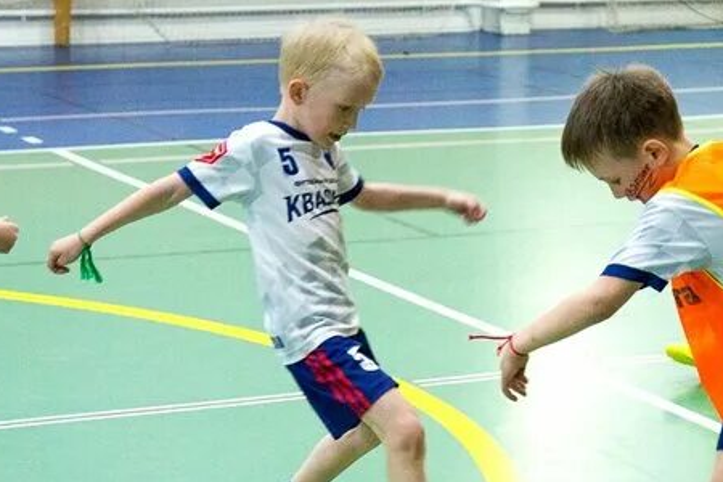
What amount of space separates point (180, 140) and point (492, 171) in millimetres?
2501

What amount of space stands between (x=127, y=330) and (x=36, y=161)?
4.58 meters

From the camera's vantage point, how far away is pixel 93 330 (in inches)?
325

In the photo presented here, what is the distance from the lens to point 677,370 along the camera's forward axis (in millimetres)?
7648

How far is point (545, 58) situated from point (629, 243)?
14.9 metres

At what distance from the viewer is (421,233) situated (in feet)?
33.9

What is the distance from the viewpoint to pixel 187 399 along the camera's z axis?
7.17m

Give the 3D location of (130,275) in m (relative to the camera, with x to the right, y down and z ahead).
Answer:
(-1.11, 0.17, 9.28)

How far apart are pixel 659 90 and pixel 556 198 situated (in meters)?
6.98

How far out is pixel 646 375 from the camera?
24.8 feet

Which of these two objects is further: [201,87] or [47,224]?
[201,87]

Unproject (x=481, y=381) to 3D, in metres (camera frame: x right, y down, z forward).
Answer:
(0.47, 0.55, 7.46)

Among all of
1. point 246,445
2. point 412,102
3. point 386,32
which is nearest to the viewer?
point 246,445

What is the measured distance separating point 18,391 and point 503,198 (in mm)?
4613

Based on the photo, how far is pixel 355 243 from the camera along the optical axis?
10091 mm

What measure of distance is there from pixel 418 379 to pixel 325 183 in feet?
8.12

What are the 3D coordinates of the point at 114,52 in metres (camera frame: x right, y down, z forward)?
(-2.47, -1.89, 19.45)

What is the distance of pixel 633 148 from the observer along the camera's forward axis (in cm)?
436

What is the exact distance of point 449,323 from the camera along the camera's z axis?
8.36 metres

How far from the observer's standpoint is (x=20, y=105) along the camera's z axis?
1542cm

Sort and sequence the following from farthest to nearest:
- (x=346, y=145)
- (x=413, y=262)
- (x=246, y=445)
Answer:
(x=346, y=145) → (x=413, y=262) → (x=246, y=445)

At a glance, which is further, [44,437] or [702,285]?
[44,437]

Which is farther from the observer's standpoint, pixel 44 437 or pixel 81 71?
pixel 81 71
